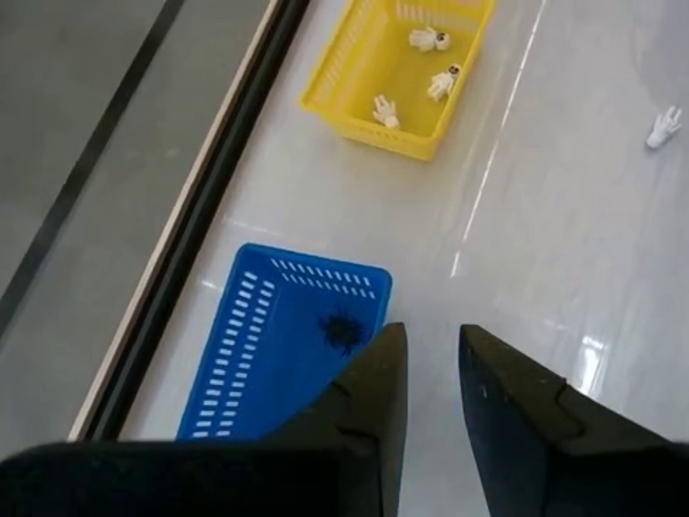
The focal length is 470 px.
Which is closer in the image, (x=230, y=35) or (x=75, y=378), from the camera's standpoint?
(x=75, y=378)

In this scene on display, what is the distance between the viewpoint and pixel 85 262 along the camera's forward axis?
1.533m

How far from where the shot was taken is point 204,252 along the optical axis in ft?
1.351

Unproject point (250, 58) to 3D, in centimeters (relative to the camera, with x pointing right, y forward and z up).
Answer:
(-8.5, 43.9, 18.5)

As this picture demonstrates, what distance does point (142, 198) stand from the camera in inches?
60.99

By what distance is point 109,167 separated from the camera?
1626mm

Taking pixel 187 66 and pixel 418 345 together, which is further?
pixel 187 66

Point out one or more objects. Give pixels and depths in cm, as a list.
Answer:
- blue basket (266, 345): 36.5 cm

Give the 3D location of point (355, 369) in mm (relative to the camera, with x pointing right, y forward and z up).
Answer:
(2, 80, -19)

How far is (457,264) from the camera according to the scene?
0.350 metres

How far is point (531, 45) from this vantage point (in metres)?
0.386

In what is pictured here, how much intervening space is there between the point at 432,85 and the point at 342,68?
76 millimetres

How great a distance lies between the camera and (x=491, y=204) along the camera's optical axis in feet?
1.169

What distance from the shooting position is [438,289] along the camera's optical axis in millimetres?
349

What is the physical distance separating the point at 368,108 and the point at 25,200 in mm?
1682

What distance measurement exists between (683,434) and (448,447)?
0.506 feet

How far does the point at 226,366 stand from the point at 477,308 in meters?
0.185
